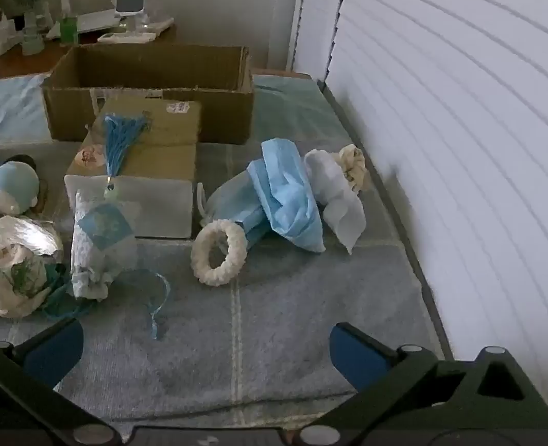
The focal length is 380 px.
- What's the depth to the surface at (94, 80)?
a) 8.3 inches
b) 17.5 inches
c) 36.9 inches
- b)
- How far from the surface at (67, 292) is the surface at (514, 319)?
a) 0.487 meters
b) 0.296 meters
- b)
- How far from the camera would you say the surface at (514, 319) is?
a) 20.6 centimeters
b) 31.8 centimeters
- a)
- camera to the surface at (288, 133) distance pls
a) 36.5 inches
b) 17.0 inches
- b)
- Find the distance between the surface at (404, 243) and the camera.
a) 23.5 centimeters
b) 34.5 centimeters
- b)
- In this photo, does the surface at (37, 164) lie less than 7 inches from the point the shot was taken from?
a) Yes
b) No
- b)
